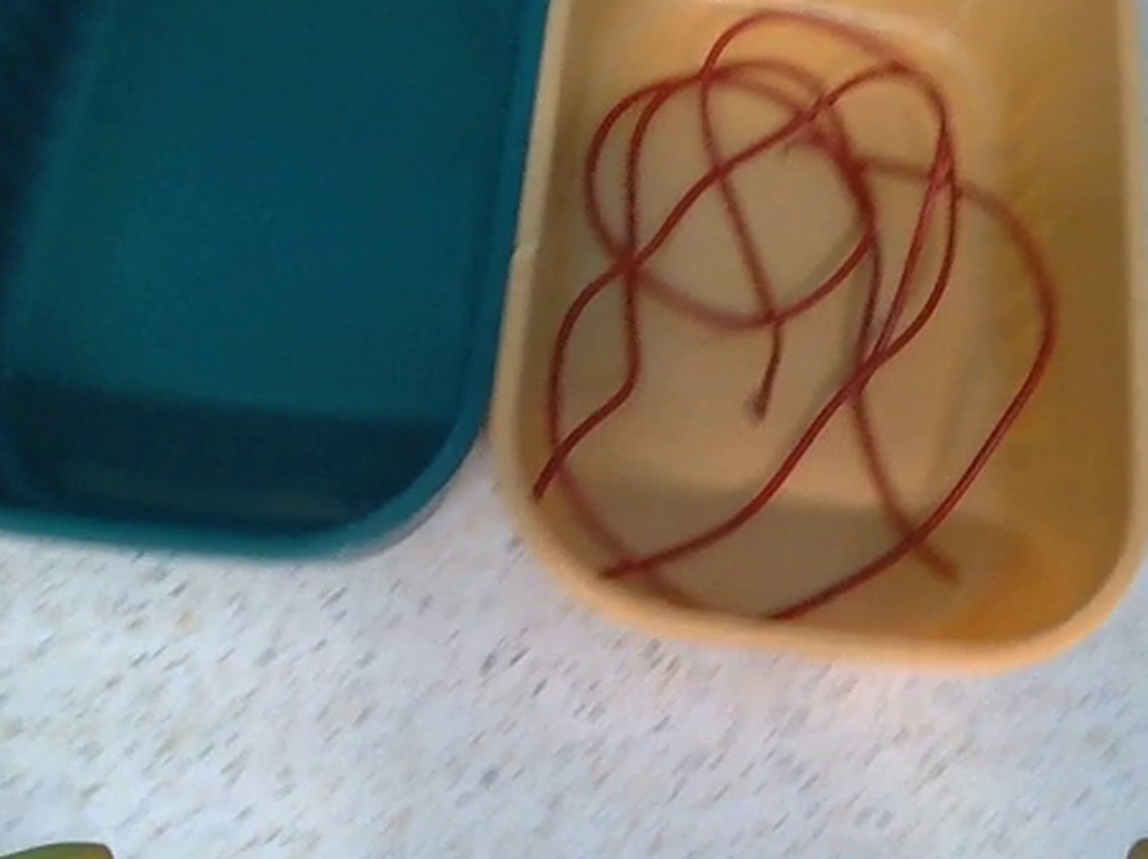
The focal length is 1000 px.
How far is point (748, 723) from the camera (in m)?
0.29
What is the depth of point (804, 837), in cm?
28.2
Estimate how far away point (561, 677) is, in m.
0.29
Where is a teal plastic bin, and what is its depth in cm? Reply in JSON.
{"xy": [153, 269], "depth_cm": 30.1}
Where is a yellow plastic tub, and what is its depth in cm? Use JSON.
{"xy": [1009, 3], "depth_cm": 31.6}
